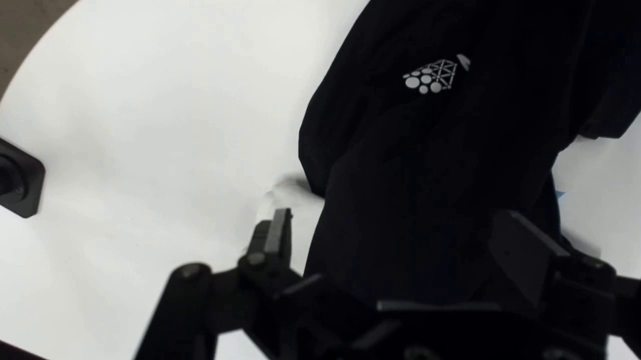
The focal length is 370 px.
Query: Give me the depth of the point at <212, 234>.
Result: about 15.5 inches
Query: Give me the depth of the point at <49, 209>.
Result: about 16.7 inches
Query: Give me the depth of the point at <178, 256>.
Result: about 16.2 inches
